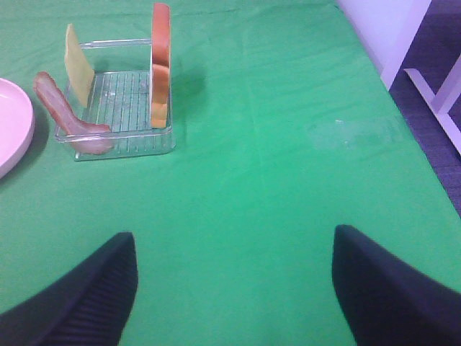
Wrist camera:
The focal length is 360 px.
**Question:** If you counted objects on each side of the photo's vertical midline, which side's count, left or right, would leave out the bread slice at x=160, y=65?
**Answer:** right

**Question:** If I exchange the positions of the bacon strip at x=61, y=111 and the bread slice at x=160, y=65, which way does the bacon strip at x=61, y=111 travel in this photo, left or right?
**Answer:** right

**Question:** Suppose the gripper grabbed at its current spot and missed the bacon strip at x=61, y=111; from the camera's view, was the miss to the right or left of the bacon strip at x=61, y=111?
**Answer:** right

